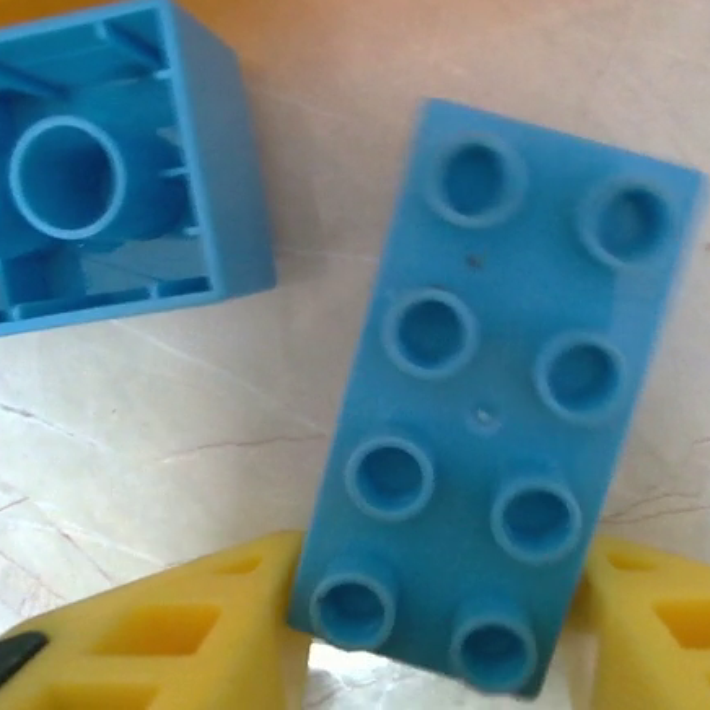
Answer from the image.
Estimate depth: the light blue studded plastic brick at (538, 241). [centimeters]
The camera is 6.2 centimeters from the light blue studded plastic brick at (538, 241).
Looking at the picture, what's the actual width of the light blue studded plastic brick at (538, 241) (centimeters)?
Something like 2.8 centimeters.
